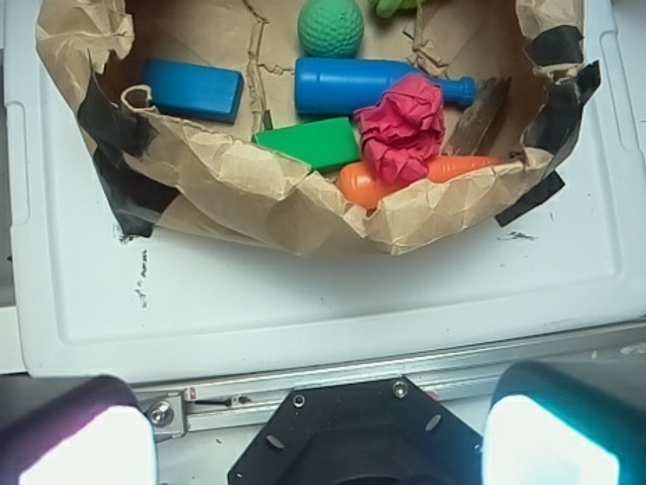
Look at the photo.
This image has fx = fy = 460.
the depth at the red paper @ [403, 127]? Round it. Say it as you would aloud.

twenty-four centimetres

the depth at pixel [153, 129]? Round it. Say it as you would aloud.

eighteen centimetres

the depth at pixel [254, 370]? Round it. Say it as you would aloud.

twenty-seven centimetres

